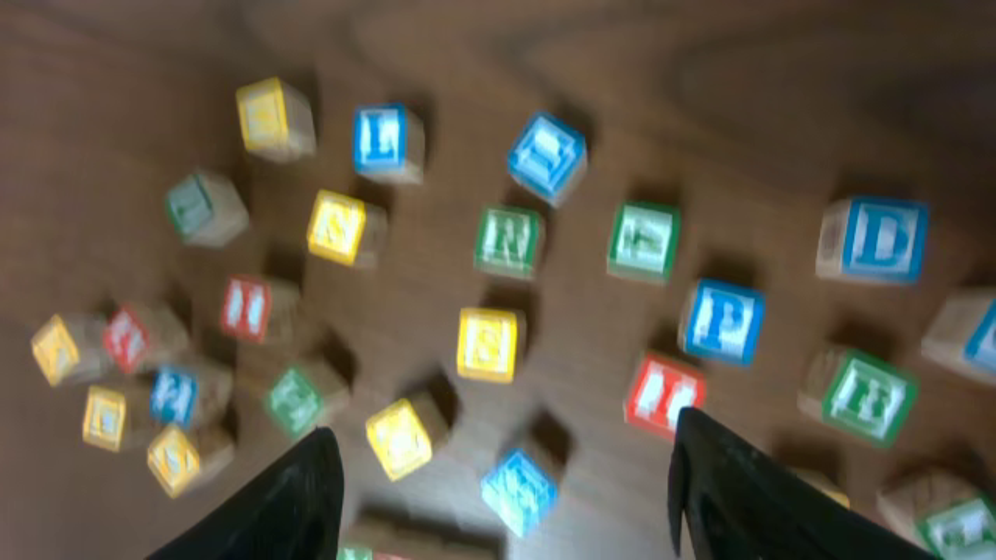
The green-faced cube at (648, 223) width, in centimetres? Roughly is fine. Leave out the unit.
3
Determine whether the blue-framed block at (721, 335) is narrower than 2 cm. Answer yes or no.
no
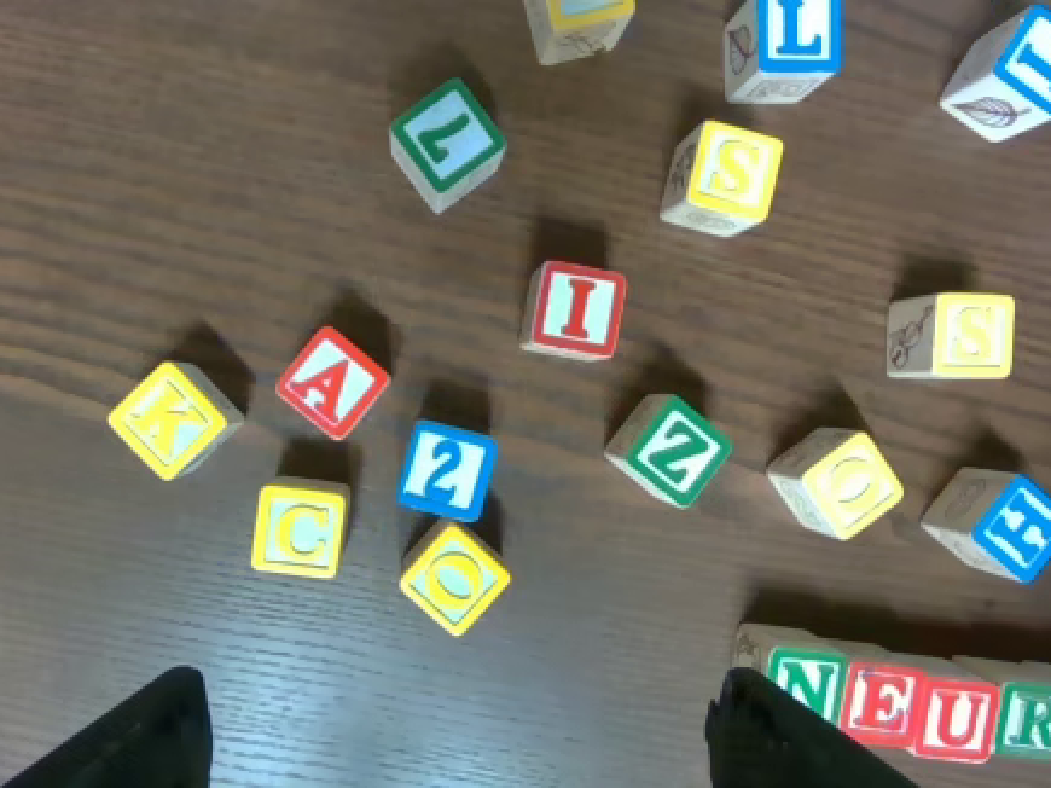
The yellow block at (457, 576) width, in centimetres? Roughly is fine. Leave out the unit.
3
